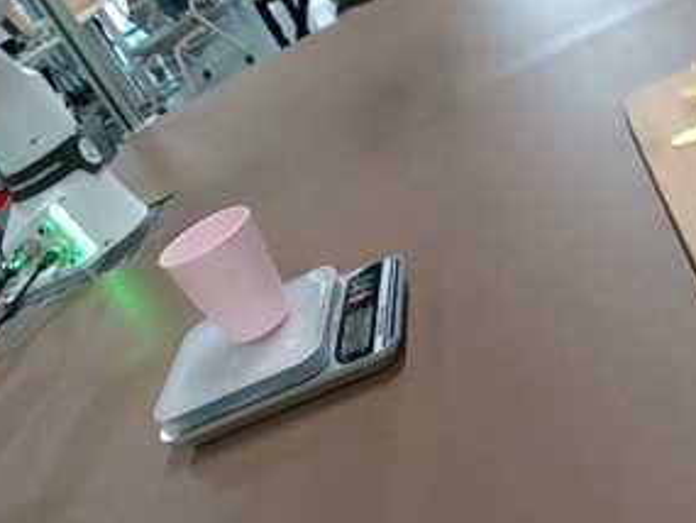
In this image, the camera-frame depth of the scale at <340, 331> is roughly 70.0 centimeters.
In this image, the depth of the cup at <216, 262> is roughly 67.1 centimeters.
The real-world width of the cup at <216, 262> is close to 6.8 centimeters.
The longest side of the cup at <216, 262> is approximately 10.0 centimeters.
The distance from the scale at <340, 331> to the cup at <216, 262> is 10.3 centimeters.
